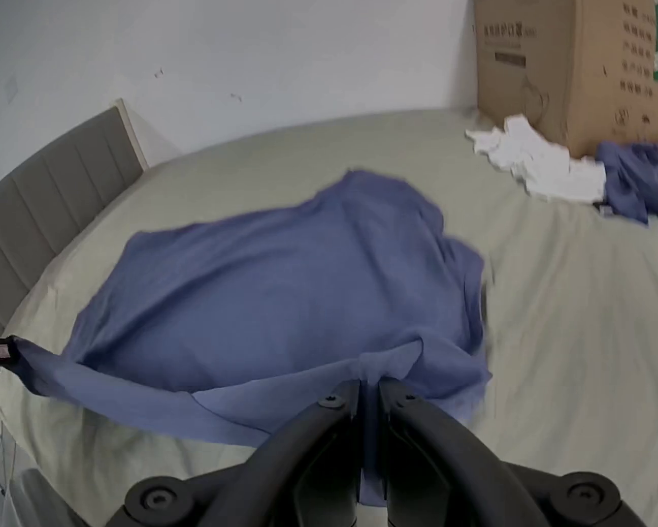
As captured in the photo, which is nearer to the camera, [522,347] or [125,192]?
[522,347]

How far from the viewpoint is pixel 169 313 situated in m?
0.376

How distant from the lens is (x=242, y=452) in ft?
0.730

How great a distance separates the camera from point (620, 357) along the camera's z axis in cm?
17.3

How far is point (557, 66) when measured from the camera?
1.142 ft

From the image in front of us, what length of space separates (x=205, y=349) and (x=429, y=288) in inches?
10.41

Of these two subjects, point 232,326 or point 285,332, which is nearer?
point 285,332

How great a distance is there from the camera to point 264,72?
36.44 inches

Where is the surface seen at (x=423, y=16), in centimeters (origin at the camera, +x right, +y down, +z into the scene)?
(28.6, -85.3, 71.1)

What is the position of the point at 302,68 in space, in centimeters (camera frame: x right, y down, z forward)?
(-12.2, -70.9, 90.4)

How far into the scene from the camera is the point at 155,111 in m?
1.051

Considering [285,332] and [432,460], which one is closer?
[432,460]

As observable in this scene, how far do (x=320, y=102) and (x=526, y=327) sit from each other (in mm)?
1034

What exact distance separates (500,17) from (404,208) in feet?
2.280

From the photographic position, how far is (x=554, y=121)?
1.367 feet

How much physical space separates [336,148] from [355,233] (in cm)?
41.2

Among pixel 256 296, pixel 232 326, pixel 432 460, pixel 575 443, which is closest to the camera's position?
pixel 432 460

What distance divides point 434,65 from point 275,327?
3.355 feet

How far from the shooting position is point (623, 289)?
8.67 inches

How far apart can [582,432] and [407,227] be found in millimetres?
308

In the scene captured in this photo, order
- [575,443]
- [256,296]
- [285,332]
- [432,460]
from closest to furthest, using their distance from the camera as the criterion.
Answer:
[432,460] < [575,443] < [285,332] < [256,296]

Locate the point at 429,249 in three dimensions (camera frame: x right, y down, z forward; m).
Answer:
(0.117, -0.016, 0.323)

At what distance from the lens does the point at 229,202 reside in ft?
1.961
